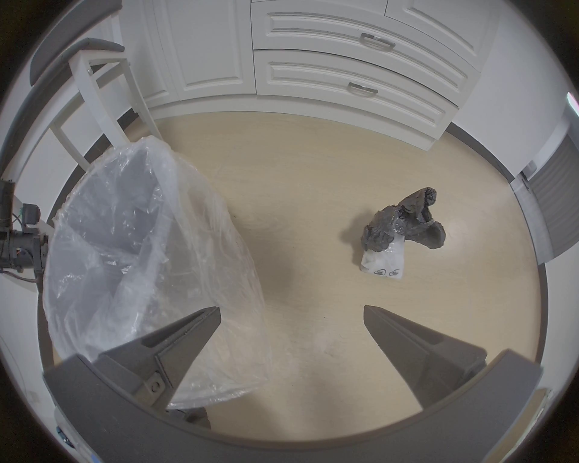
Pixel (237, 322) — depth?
260 millimetres

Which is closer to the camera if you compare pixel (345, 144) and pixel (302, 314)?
Pixel (302, 314)

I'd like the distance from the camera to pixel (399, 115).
441 millimetres

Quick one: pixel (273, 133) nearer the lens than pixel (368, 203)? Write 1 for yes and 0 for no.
0

